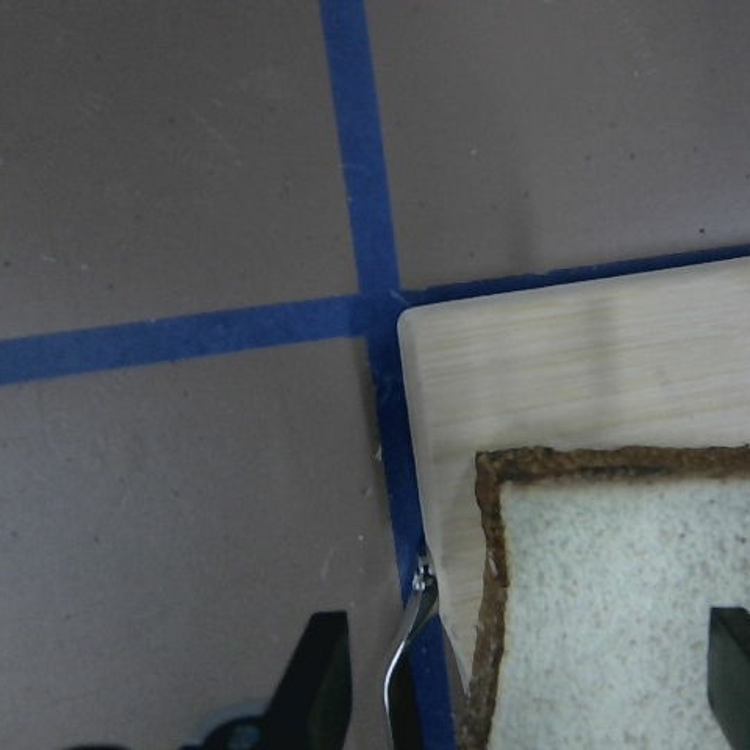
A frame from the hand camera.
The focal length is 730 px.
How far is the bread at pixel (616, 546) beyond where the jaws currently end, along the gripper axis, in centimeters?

1.8 cm

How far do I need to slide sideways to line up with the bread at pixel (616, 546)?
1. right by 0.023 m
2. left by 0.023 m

1

